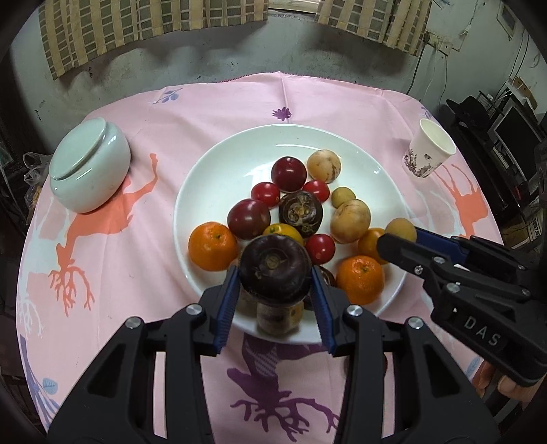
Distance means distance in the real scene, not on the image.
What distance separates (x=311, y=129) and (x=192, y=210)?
0.186 meters

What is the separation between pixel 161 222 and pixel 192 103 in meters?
0.231

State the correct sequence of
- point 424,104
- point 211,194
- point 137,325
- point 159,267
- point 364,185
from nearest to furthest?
point 137,325, point 159,267, point 211,194, point 364,185, point 424,104

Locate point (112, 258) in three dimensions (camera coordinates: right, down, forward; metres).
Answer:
(-0.185, 0.048, 0.187)

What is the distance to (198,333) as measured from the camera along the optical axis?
0.067 metres

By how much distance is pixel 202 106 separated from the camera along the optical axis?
307 millimetres

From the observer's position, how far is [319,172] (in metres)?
0.236

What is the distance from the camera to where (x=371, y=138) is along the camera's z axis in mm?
306

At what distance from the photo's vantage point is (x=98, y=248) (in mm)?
189

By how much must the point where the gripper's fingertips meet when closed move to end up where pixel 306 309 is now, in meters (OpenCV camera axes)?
(0.030, 0.048, 0.044)

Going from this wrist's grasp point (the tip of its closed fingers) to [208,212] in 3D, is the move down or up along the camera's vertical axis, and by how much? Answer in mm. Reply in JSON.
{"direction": "up", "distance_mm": 39}

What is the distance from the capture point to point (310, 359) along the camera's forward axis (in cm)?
16.4

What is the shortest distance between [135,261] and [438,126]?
0.458 m

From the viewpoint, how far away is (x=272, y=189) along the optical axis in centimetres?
21.4

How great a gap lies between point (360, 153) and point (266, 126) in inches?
5.13

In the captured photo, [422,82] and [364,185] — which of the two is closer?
[364,185]

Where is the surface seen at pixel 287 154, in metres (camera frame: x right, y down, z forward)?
(0.018, -0.081, 0.264)

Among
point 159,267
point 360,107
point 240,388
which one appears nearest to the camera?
point 240,388

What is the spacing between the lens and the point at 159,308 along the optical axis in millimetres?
170

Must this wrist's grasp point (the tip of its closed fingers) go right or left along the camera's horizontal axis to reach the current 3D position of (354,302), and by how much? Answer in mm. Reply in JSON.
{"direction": "right", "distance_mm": 71}

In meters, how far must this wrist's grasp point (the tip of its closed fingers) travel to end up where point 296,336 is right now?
0.065

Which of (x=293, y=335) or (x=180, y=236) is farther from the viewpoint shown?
(x=180, y=236)

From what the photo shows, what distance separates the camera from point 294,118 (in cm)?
30.4

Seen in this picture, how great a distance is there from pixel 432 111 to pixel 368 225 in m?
1.284

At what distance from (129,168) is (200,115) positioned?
0.452ft

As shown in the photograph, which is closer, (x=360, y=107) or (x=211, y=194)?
(x=211, y=194)

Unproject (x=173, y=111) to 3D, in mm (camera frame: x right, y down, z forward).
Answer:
(-168, -176, 291)
